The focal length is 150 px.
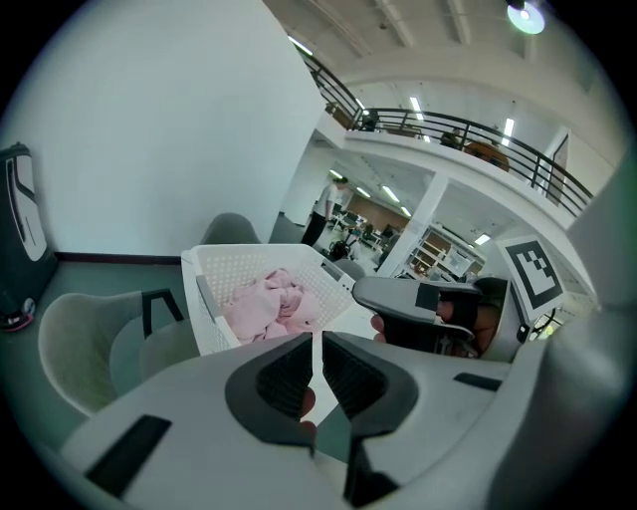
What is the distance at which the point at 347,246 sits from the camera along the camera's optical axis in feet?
9.200

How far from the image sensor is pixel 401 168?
127.31 inches

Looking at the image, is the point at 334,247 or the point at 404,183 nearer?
the point at 334,247

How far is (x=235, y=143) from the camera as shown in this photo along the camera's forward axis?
3.362 feet

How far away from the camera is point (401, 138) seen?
2.206 m

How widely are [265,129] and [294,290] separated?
149.1 centimetres

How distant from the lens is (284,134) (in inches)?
48.01

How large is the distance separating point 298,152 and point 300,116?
0.384m

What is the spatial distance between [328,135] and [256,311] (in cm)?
393.5

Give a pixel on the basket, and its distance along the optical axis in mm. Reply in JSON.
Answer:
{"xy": [231, 267], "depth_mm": 326}

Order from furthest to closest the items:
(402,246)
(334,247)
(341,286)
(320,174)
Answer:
(320,174) > (334,247) > (402,246) > (341,286)

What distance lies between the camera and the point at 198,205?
1118 millimetres

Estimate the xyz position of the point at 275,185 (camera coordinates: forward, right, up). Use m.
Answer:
(1.486, -0.458, 0.751)

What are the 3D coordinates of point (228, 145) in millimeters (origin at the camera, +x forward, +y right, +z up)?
(1001, -764, 940)

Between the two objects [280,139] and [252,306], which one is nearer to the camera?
[252,306]

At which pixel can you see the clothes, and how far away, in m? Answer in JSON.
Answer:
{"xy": [267, 304], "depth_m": 0.294}

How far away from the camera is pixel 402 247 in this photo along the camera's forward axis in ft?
7.981

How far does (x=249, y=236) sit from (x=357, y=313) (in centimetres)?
83.1

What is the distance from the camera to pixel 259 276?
0.404 metres
